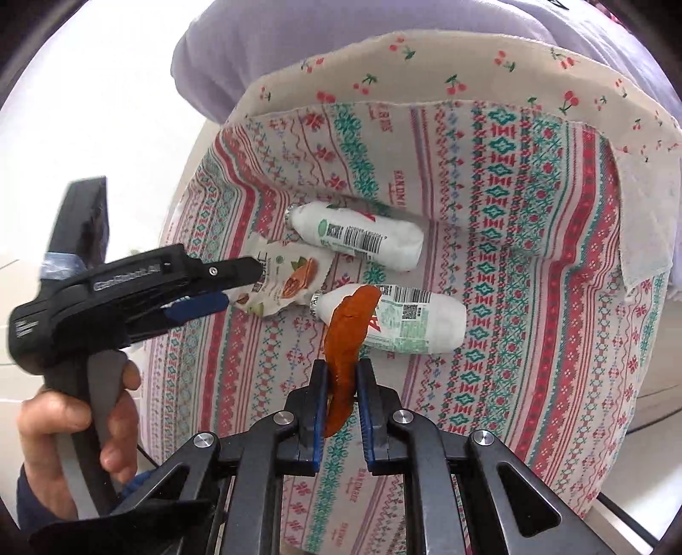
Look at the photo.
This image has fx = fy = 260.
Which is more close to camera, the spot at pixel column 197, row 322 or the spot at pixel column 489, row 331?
the spot at pixel column 489, row 331
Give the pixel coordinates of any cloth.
column 532, row 255
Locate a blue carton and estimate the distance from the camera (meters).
This photo doesn't show any blue carton.
